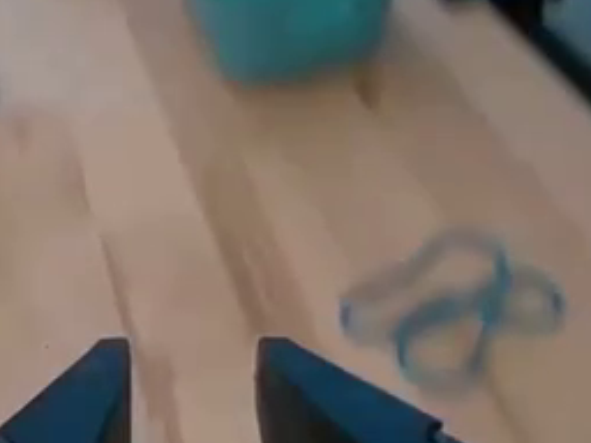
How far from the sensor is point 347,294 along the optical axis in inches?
12.17

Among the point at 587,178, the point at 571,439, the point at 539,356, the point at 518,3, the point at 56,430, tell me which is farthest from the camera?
the point at 518,3

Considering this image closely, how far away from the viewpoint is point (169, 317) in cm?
29.9

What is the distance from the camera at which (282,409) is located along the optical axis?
0.098 m

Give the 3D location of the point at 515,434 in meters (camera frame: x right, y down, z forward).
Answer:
(0.073, 0.073, 0.272)

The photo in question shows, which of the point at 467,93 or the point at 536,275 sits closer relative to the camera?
the point at 536,275

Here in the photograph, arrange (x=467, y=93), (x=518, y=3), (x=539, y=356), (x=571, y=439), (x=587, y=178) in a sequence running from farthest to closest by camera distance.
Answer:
(x=518, y=3) → (x=467, y=93) → (x=587, y=178) → (x=539, y=356) → (x=571, y=439)

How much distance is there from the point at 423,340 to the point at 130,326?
113mm

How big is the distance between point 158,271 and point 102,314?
0.101 ft

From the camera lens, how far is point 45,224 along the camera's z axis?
0.329m

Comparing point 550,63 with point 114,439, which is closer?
point 114,439

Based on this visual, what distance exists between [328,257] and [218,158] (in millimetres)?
77

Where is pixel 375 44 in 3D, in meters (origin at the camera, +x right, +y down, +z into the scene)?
(0.038, -0.090, 0.403)

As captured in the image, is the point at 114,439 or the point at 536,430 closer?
the point at 114,439

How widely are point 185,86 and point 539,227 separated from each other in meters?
0.181

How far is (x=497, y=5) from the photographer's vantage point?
0.435m

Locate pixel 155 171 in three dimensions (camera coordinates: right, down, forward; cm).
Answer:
(-6.7, -2.4, 35.2)

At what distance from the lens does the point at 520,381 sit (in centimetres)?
28.6

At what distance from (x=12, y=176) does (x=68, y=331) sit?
0.325ft

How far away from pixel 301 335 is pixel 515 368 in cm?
7.6

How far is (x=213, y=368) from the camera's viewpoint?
0.932ft

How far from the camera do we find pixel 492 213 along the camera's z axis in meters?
0.338

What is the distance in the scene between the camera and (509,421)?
27.5 centimetres
